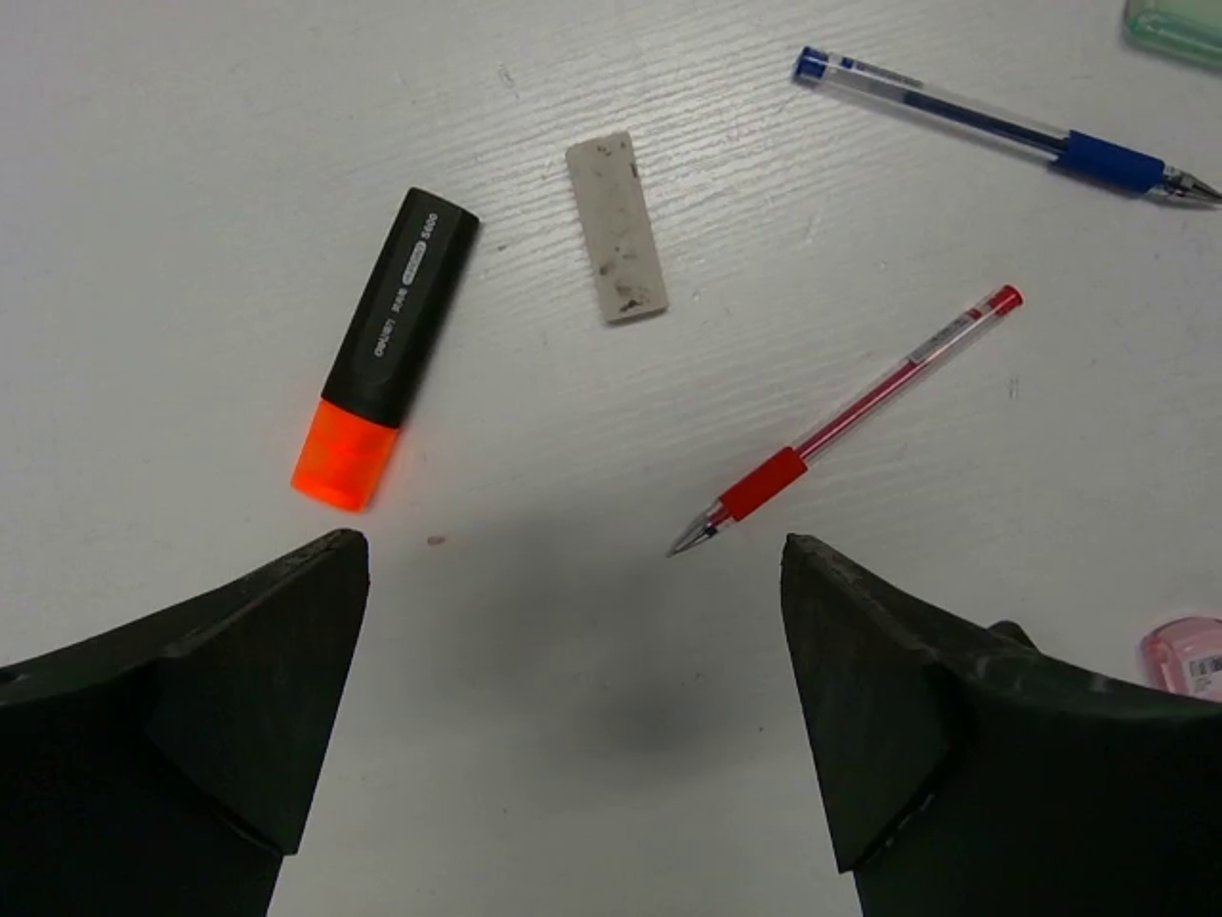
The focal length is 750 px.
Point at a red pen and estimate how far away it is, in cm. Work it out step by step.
Pixel: (787, 467)
Endpoints: (668, 554), (1018, 292)
Size in pixels = √((1018 - 668)² + (554 - 292)²) = 437 px
Real size ≈ 13.9 cm
Distance = focal length · real size / size in pixels = 750 · 13.9 / 437 = 23.9 cm
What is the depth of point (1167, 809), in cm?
5.1
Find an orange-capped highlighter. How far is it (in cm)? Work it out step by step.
Pixel: (375, 377)
Endpoints: (324, 501), (446, 203)
Size in pixels = √((446 - 324)² + (501 - 203)²) = 322 px
Real size ≈ 10.3 cm
Distance = focal length · real size / size in pixels = 750 · 10.3 / 322 = 24.0 cm
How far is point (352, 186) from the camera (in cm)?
24.1
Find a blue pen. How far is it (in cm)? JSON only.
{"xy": [1079, 153], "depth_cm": 22.3}
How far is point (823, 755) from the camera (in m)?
0.119
